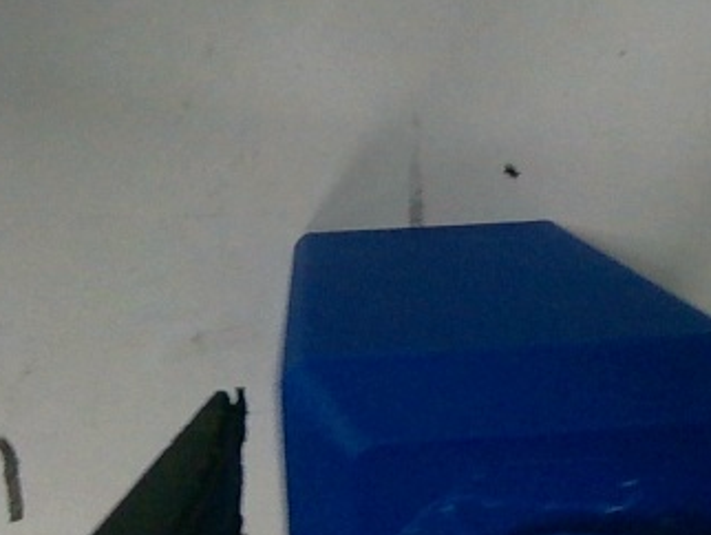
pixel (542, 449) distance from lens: 7.4 cm
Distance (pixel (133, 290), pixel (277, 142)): 3.5 cm
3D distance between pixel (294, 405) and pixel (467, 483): 1.8 cm
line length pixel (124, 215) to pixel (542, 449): 9.3 cm
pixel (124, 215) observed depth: 14.6 cm
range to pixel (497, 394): 7.6 cm
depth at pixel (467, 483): 7.4 cm
